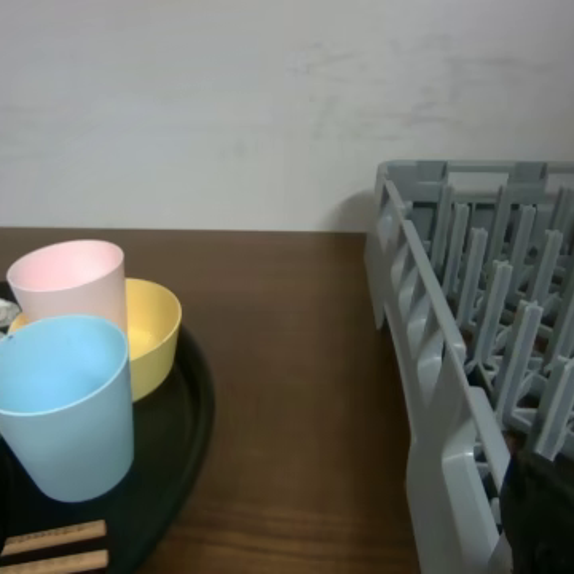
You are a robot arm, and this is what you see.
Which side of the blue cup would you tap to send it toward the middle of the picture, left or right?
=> left
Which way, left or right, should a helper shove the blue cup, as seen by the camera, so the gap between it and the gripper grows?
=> left
